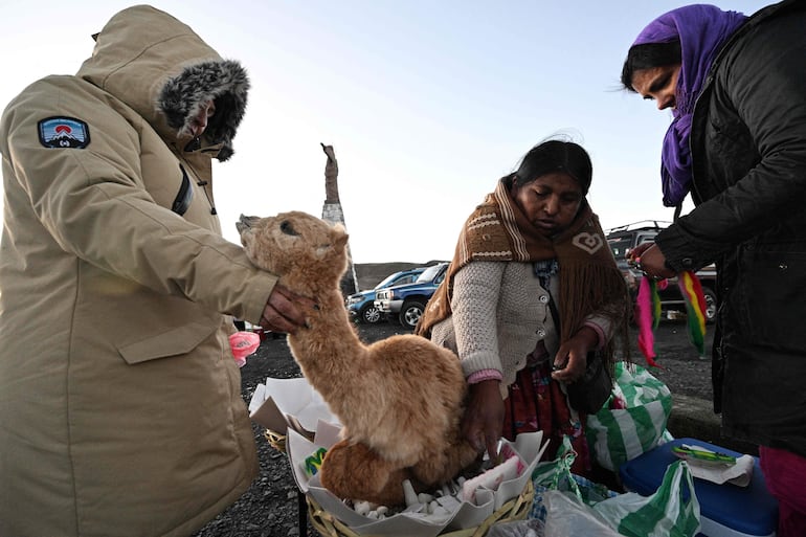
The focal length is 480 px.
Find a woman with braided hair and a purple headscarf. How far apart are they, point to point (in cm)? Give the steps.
Woman with braided hair: at (531, 299), depth: about 124.0 cm
Purple headscarf: at (693, 73), depth: about 105.7 cm
Difference across the image: about 60.0 cm
Depth difference = 124.0 - 105.7 = 18.3 cm
Total distance = sqrt(difference across the image^2 + depth difference^2) = sqrt(60.0^2 + 18.3^2) = 62.7 cm
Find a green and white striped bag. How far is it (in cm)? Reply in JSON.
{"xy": [629, 418], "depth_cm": 145.2}
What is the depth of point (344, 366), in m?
1.007
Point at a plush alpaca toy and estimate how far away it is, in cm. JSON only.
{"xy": [360, 375], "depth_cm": 101.3}
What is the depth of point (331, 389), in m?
1.009
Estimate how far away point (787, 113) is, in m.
0.831
